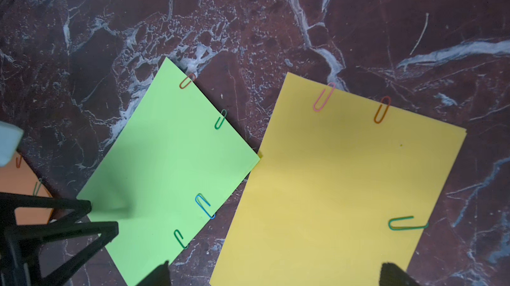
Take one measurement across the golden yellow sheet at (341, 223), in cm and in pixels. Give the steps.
Actual size ~ 15.0 cm
Opposite edges: (245, 188), (413, 250)
Apparent size = sqrt((413 - 245)**2 + (250 - 188)**2) = 179 px
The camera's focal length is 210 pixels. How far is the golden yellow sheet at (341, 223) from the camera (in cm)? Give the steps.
Distance = focal length * actual size / apparent size = 210 * 15.0 / 179 = 17.6 cm
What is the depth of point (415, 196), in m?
0.170
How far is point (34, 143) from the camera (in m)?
0.305
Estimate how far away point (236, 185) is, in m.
0.214
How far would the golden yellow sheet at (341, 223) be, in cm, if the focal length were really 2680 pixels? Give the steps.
Distance = focal length * actual size / apparent size = 2680 * 15.0 / 179 = 224.6 cm
